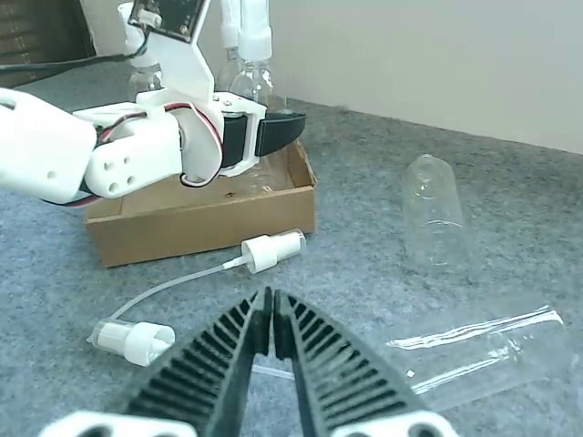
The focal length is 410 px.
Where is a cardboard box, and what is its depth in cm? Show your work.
Location: (167, 218)
Edges: (98, 246), (314, 183)
Span in the image = √((314 - 98)² + (246 - 183)²) = 225 px
True span ≈ 15.2 cm
Distance from the camera = focal length · true span / span in the image = 410 · 15.2 / 225 = 27.7 cm
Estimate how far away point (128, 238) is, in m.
0.273
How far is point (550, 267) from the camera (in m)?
0.272
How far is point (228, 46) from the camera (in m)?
0.318
